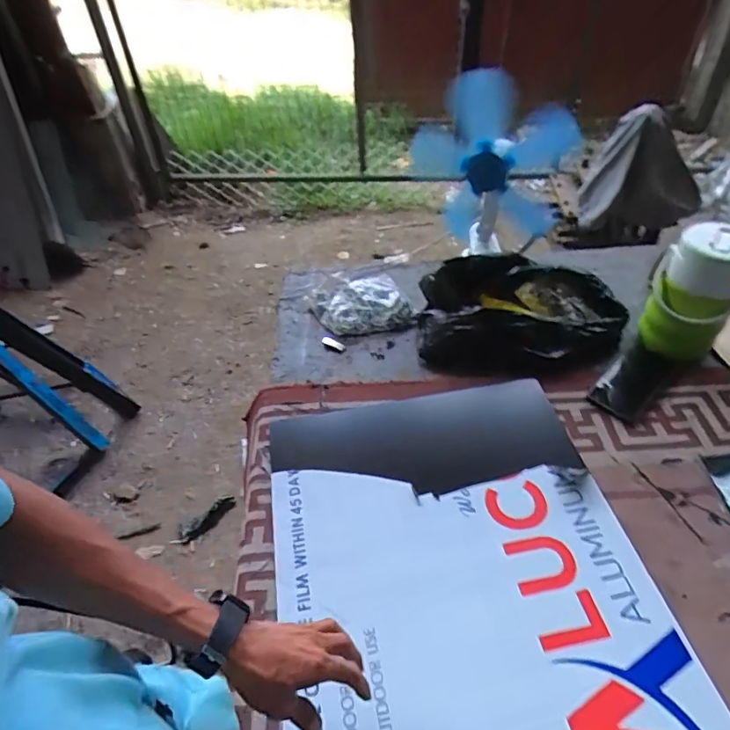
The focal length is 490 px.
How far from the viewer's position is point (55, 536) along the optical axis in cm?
37.1

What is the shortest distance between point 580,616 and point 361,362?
20.18 inches

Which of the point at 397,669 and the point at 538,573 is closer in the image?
the point at 397,669

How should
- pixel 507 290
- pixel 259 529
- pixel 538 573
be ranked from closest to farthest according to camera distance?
pixel 538 573 < pixel 259 529 < pixel 507 290

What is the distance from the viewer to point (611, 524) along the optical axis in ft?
2.123

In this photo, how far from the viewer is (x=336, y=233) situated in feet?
8.891

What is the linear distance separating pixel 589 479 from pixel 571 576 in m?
0.142

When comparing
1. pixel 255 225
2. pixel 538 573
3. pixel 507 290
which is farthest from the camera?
pixel 255 225

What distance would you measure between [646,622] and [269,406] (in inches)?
23.42

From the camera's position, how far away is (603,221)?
1.330m

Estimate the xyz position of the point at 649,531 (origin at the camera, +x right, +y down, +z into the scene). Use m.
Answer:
(0.375, 0.220, 0.651)

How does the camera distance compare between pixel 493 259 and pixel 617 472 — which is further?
pixel 493 259

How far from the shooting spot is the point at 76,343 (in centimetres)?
223.9

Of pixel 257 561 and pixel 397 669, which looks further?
pixel 257 561

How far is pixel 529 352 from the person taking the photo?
2.759 ft

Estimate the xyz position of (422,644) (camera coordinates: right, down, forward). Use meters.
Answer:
(0.066, 0.320, 0.565)

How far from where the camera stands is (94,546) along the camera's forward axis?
384mm

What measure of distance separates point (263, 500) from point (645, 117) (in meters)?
1.300

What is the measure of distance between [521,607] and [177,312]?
6.793ft

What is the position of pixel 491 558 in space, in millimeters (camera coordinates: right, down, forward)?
(161, 246, 628)

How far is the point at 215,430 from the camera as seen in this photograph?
1.735 meters

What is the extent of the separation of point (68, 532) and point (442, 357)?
0.622 m

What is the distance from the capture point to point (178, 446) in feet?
5.641
